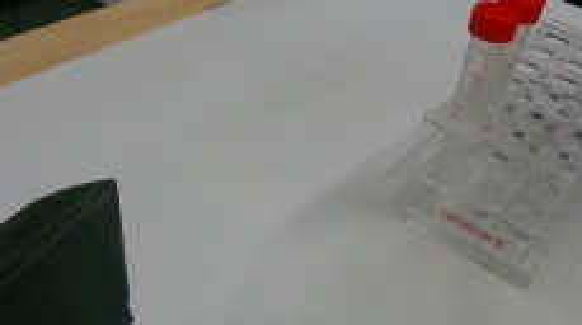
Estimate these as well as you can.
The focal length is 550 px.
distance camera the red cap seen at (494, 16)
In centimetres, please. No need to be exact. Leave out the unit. 23
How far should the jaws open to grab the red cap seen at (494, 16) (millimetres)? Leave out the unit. 20
